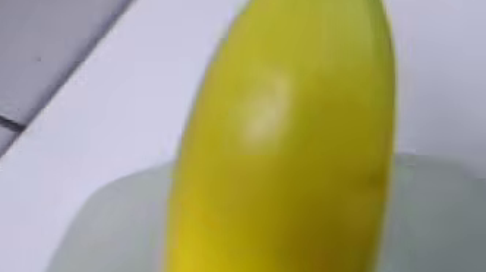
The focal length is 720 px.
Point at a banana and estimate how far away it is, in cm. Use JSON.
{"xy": [278, 196], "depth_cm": 9.0}
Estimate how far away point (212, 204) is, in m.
0.094
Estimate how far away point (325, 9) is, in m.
0.091
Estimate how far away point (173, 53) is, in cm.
33.5
